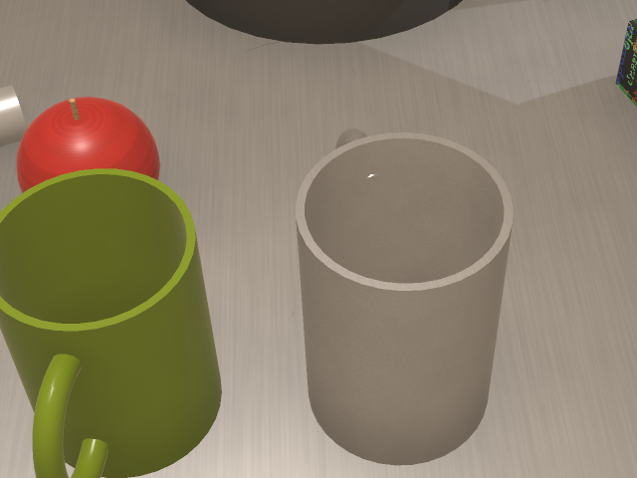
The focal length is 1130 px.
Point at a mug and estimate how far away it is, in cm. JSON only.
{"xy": [397, 338], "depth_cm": 37.3}
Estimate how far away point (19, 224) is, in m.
0.408
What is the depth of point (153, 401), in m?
0.404
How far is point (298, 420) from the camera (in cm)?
44.8
